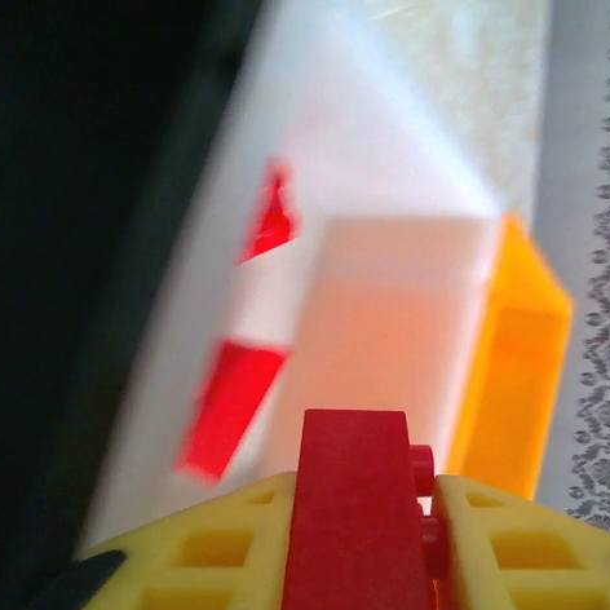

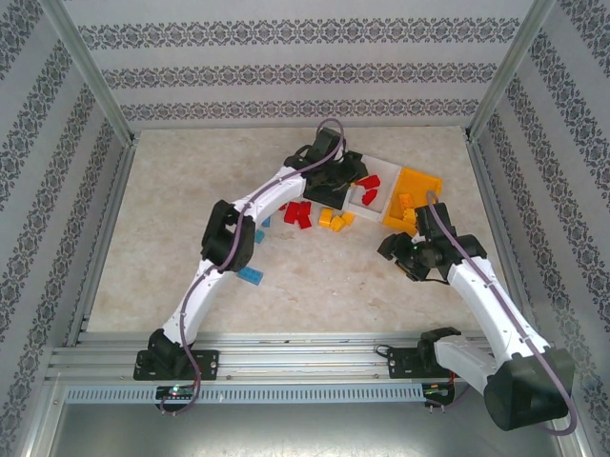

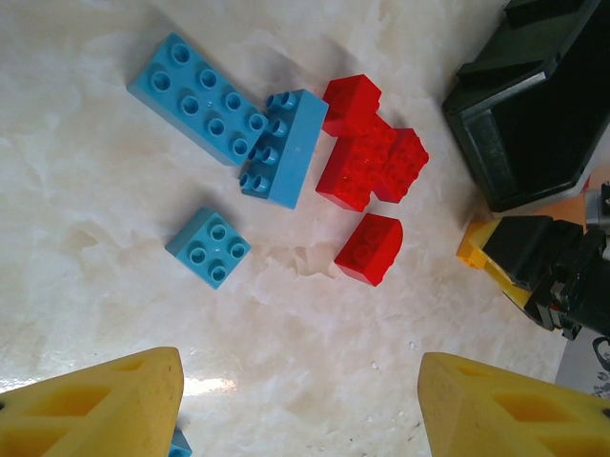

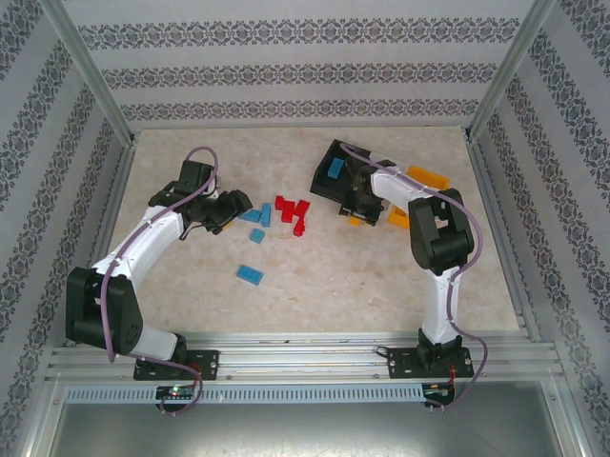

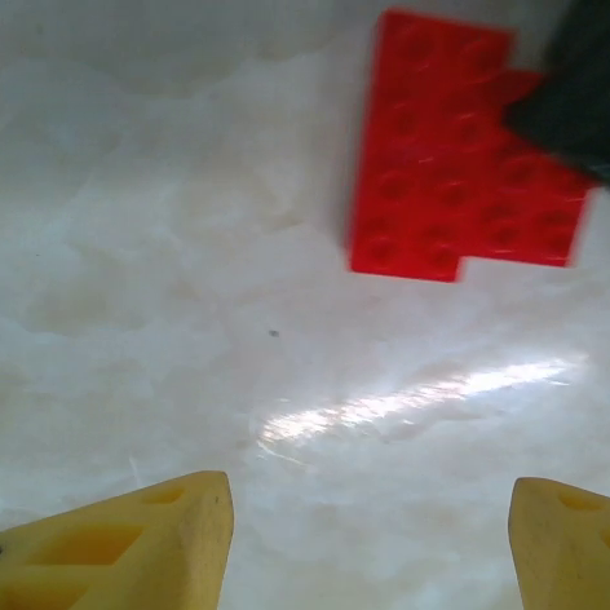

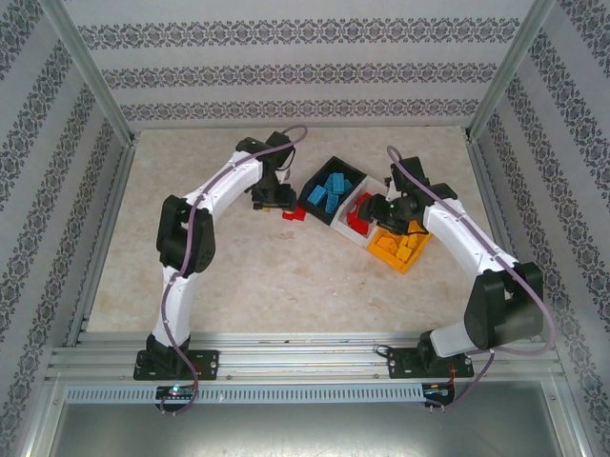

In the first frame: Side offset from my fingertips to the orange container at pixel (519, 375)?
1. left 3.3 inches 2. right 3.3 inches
2
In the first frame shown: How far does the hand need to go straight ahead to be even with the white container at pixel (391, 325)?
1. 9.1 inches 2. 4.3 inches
2
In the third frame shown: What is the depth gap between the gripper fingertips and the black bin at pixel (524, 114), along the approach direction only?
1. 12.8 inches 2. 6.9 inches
1
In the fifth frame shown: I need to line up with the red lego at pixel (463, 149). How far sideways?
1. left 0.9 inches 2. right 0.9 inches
2
